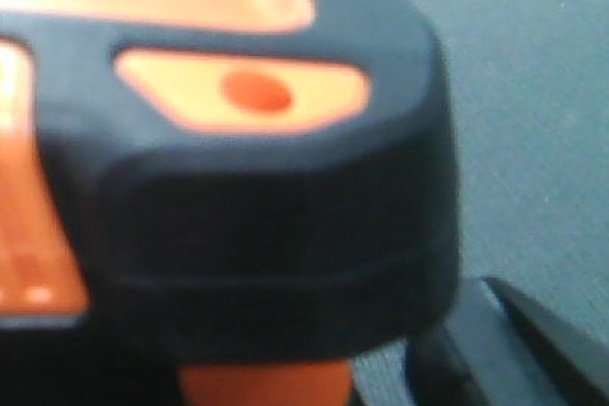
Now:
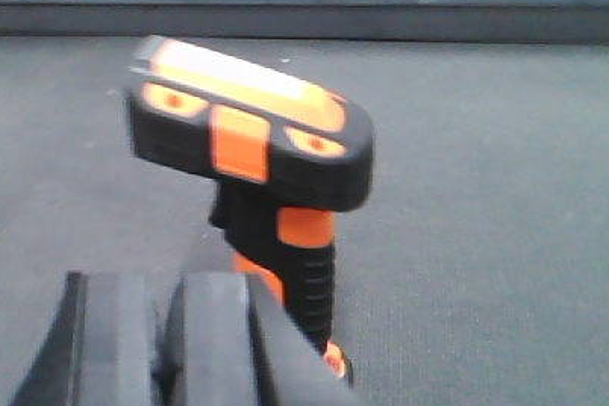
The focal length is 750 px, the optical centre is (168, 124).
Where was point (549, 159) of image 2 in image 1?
[500, 51]
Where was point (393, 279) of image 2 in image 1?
hidden
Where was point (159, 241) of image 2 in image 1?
out of view
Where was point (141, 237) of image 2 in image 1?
out of view
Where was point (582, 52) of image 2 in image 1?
out of view
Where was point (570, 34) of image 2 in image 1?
out of view
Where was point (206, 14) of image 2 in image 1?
out of view
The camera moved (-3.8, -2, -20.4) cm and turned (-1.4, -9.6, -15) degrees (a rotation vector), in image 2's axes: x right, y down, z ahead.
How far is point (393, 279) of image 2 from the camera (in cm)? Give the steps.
Same point in image 1: hidden, so can't triangulate
Estimated depth ≈ 46.8 cm
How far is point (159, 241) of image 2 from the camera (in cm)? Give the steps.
Same point in image 1: out of view, so can't triangulate
Estimated depth ≈ 51.9 cm
